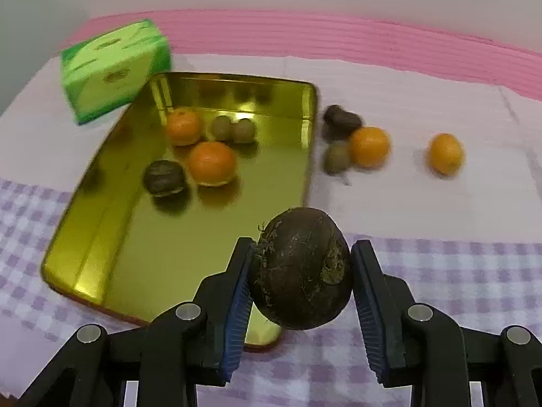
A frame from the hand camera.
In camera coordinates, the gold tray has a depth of nine inches.
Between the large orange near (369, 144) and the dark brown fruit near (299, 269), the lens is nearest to the dark brown fruit.
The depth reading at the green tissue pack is twelve inches.
